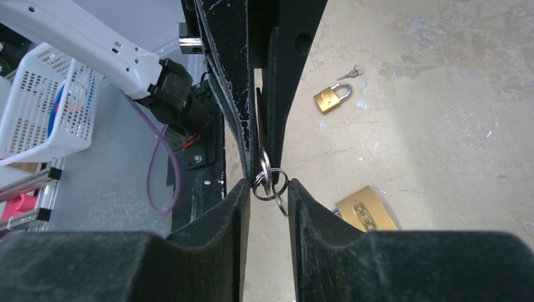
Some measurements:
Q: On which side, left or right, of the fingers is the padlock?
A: right
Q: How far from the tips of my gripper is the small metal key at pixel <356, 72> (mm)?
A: 351
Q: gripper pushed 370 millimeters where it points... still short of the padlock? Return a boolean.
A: false
